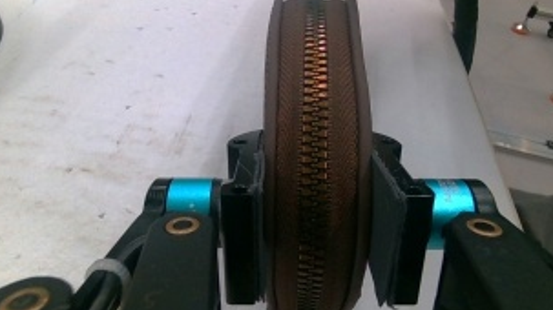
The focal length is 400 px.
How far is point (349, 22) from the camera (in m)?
0.10
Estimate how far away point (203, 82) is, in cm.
23.0
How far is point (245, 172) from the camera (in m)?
0.09
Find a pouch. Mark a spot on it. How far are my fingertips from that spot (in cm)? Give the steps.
Where the fingertips would meet: at (309, 186), depth ≈ 11.4 cm
Pouch: at (313, 161), depth ≈ 8.9 cm
Forward = object depth - fingertip depth = 8.9 - 11.4 = -2.5 cm
Right of the fingertips ≈ -0.1 cm
Down from the fingertips ≈ -0.7 cm
Total distance = √(forward² + right² + down²) = √((-2.5)² + (-0.1)² + (-0.7)²) = 2.6 cm
